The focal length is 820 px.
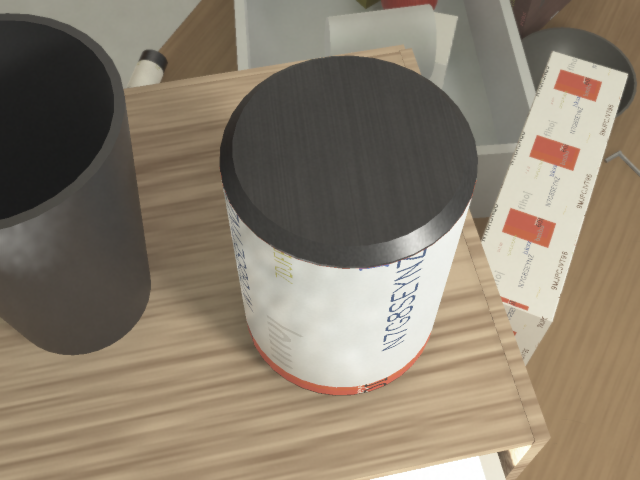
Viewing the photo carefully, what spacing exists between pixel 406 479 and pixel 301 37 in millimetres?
703

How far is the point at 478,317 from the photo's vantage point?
32.7 centimetres

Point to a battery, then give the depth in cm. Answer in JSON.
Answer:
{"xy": [148, 69], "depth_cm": 96.6}

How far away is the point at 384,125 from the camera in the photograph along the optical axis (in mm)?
236

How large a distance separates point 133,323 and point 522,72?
63.4 cm

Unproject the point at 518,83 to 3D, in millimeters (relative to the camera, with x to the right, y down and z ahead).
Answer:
(207, -163, 858)

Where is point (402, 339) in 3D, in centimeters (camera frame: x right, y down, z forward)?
(2.7, 3.3, 27.4)

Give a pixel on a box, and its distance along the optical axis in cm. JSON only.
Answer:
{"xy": [549, 191], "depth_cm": 54.5}

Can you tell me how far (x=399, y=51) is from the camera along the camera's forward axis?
39.6 centimetres

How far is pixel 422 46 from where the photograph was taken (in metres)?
0.86

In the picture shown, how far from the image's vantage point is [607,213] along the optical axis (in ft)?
2.98

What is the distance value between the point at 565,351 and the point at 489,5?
15.81 inches

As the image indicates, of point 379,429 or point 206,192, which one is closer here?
point 379,429

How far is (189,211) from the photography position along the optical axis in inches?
13.82

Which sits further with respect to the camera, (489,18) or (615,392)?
(489,18)

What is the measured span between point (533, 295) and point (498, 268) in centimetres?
2.7

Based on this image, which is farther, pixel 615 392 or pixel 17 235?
pixel 615 392

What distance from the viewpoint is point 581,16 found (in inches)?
41.55

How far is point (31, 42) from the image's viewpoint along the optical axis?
25.9 cm
